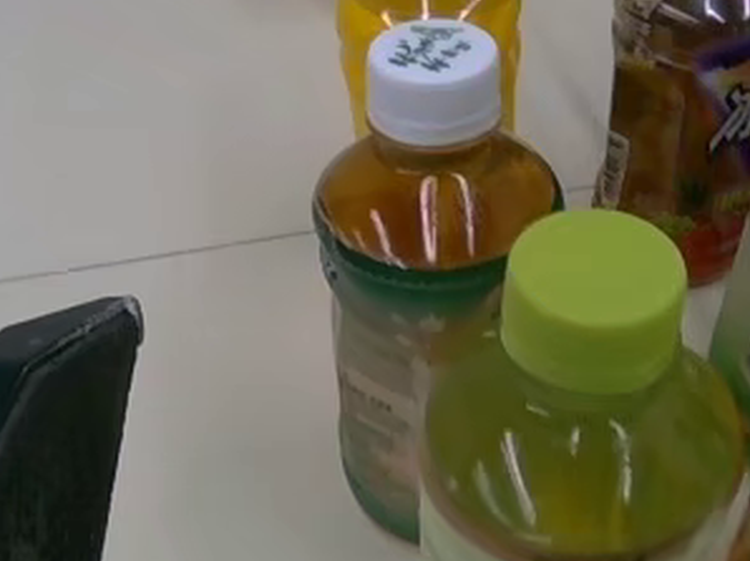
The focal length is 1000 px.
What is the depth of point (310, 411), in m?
0.337
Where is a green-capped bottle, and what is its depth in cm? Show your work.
Position in the image: (582, 446)
Opposite edges: (423, 457), (706, 547)
Apparent size = √((706 - 423)² + (547 - 457)²) = 297 px
Real size ≈ 5.6 cm
Depth = focal length · real size / apparent size = 1000 · 5.6 / 297 = 18.9 cm
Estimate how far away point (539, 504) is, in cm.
17.9
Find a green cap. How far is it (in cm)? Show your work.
Position in the image: (595, 293)
Opposite edges: (580, 391), (605, 212)
Apparent size = √((605 - 580)² + (391 - 212)²) = 181 px
Real size ≈ 3.3 cm
Depth = focal length · real size / apparent size = 1000 · 3.3 / 181 = 18.2 cm
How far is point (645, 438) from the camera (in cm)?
17.8
